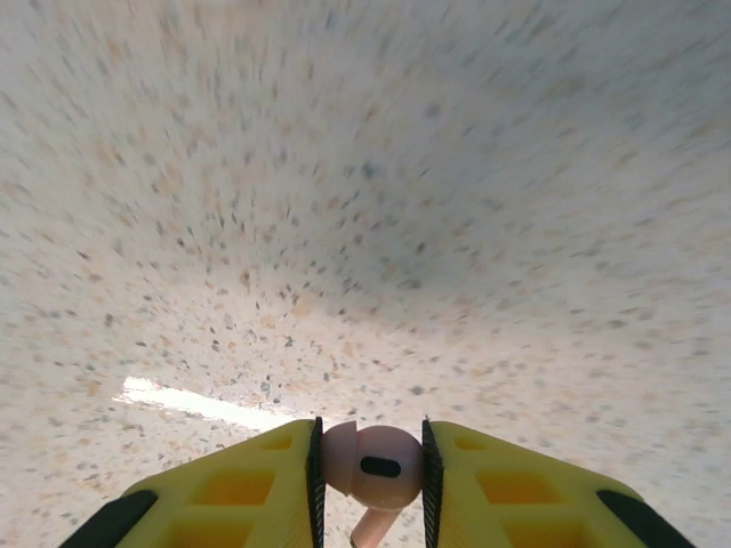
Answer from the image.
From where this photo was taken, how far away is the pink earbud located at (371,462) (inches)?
Approx. 3.3 in.

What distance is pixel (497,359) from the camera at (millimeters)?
Approx. 150 mm.

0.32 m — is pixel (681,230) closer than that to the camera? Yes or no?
Yes.

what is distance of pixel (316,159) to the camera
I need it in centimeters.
Approx. 13.8 cm.

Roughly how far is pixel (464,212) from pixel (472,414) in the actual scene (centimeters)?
Approx. 6.9 cm.

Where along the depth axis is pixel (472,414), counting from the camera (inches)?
Approx. 6.0 in.

